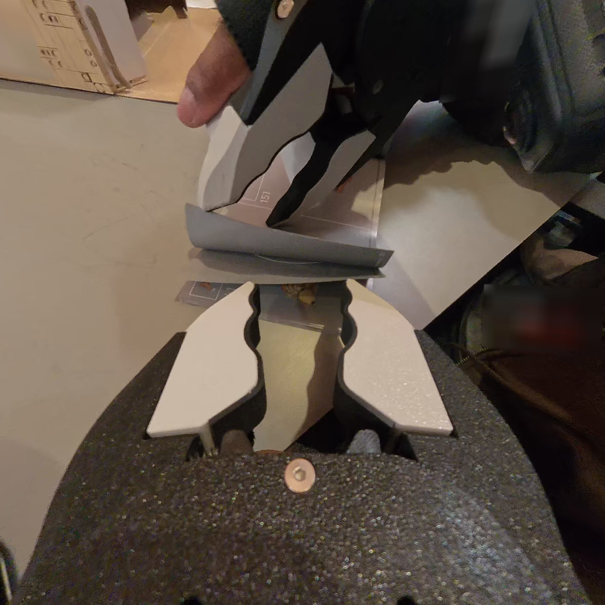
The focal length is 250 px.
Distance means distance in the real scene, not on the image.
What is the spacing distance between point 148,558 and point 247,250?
0.137 m

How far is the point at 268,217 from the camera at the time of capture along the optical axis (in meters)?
0.198

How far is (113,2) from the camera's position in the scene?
23.1 centimetres

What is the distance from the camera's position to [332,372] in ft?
0.510

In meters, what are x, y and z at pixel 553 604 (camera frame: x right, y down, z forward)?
(0.036, 0.043, 0.036)

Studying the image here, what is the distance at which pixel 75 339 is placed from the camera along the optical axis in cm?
15.1

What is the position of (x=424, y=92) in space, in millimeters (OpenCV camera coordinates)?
(70, -120, 144)

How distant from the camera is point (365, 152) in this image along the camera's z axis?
169mm

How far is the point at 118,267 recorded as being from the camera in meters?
0.176

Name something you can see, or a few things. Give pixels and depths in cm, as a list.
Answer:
- booklet (285, 262): 15.5 cm
- white printed box (65, 42): 23.5 cm
- white table (82, 229): 18.8 cm

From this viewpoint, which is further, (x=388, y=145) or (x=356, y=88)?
(x=388, y=145)

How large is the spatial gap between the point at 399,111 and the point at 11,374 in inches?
10.43

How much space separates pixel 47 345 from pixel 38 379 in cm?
2.0

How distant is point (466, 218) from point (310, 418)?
22.0cm

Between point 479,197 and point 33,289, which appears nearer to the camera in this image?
point 33,289

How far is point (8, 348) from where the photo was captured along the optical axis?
0.145 m

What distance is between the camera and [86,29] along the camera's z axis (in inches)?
8.99
